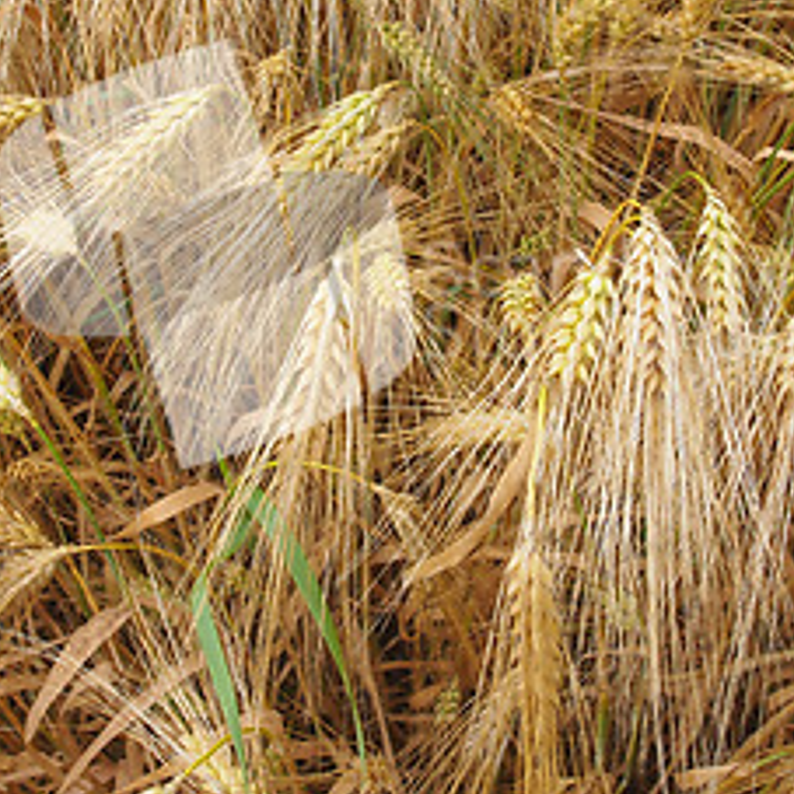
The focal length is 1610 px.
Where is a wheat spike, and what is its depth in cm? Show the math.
Location: (652, 299)
Opposite edges: (648, 211), (655, 390)
Size in the image = √((655 − 648)² + (390 − 211)²) = 179 px
Actual size ≈ 7.4 cm
Depth = focal length × actual size / size in the image = 1610 × 7.4 / 179 = 66.6 cm
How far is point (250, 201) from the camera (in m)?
0.813
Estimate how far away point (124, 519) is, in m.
0.887
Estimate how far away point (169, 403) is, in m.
0.878
